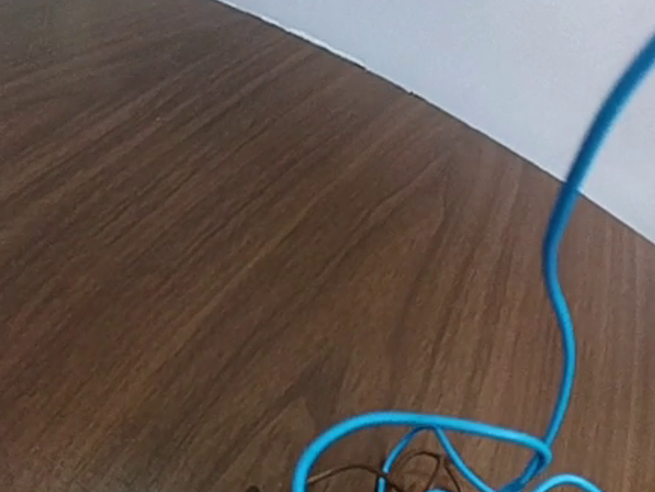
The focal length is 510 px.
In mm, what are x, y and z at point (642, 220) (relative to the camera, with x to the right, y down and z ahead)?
(277, -24, 390)

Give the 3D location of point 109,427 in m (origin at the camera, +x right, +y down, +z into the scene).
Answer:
(-0.066, 0.054, 0.137)

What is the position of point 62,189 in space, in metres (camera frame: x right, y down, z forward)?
(-0.111, -0.024, 0.193)

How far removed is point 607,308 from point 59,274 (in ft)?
0.882

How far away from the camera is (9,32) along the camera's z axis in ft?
0.864

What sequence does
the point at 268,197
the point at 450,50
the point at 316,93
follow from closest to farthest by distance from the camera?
1. the point at 268,197
2. the point at 316,93
3. the point at 450,50

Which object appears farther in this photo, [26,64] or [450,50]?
[450,50]

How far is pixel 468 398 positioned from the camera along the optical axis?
184 millimetres

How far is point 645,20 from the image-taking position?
0.303m

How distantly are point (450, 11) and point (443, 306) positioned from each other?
265 mm

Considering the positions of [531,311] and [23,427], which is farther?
[531,311]

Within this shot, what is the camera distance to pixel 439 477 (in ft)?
0.517

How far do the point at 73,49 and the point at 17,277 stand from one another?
0.576 ft

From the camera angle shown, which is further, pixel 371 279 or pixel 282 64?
pixel 282 64

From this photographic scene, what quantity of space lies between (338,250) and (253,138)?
80 millimetres

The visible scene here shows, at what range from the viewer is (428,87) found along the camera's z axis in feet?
1.356

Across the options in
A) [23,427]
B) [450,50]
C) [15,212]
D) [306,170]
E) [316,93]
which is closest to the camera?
[23,427]

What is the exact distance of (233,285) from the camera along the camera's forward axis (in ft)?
0.620

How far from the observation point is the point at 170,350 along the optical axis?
162mm

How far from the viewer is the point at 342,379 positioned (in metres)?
0.175

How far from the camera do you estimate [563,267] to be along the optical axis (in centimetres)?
26.6

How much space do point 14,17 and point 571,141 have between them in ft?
1.415

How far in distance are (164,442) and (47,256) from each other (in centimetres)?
8.3
